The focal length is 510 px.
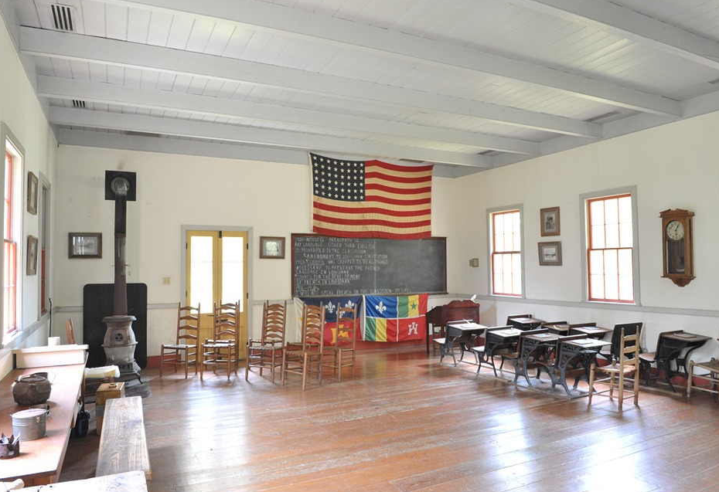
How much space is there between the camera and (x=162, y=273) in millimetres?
7815

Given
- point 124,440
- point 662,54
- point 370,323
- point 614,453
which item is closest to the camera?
point 124,440

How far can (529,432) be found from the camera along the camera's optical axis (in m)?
4.67

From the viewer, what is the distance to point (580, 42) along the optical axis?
4746 millimetres

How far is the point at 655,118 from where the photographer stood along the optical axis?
6709mm

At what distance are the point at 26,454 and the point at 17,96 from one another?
3264mm

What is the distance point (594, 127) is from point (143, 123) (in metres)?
6.34

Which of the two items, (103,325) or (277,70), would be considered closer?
(277,70)

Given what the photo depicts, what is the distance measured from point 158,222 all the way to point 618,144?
6884 mm

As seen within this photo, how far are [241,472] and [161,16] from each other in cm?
368

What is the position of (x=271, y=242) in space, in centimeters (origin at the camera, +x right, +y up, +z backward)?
(-147, 5, -852)

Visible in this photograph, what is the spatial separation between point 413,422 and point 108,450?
2.83 metres

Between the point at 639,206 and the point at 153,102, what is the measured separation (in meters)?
6.37

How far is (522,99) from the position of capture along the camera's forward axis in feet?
21.0

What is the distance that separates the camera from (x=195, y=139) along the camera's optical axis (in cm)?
802

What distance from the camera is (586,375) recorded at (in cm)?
664

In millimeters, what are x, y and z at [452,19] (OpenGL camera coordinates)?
(780, 1896, -4260)

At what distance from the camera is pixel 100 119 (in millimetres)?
6624

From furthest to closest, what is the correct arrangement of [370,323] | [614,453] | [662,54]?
[370,323], [662,54], [614,453]

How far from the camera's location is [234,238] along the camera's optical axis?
27.2ft

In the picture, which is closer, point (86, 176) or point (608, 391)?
point (608, 391)

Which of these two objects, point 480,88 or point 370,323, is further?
point 370,323

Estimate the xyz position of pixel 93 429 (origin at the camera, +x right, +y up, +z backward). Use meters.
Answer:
(-2.61, -1.80, -4.97)
